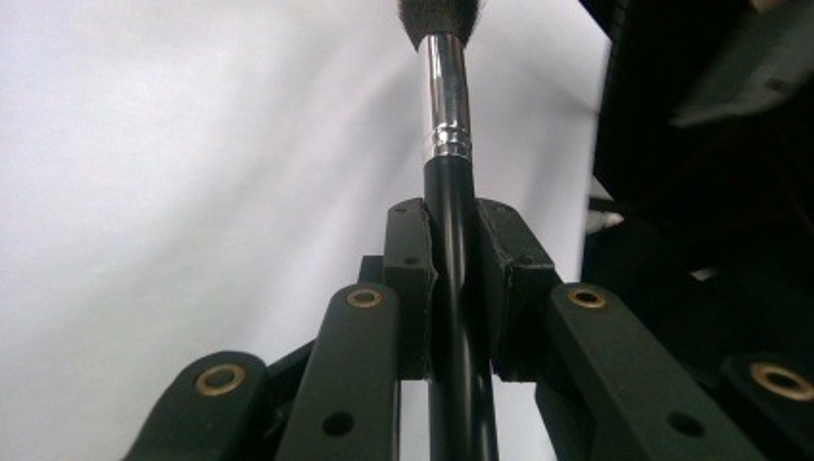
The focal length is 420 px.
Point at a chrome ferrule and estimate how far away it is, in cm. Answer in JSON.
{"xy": [448, 131], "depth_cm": 9.7}
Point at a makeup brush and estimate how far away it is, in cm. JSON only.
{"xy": [438, 22], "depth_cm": 11.6}
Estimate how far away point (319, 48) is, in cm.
18.5
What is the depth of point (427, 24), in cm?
11.7
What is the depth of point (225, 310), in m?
0.123
